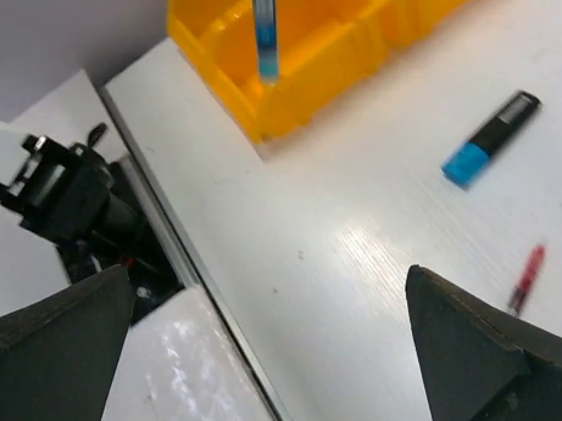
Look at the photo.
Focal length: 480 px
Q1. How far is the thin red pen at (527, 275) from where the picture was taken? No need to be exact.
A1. around 36 cm

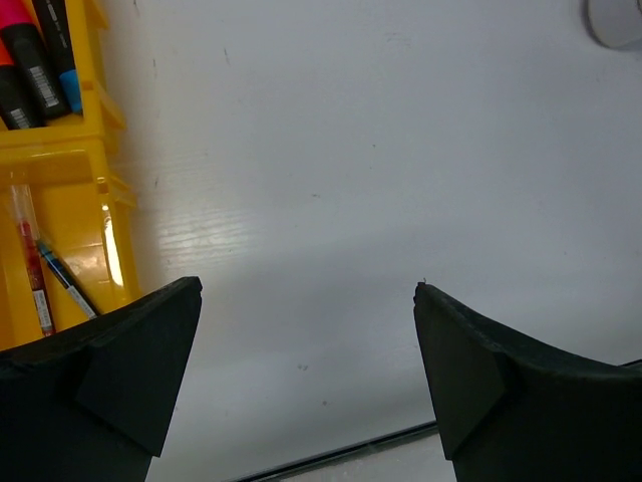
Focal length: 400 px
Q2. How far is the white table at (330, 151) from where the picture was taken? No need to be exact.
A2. around 38 cm

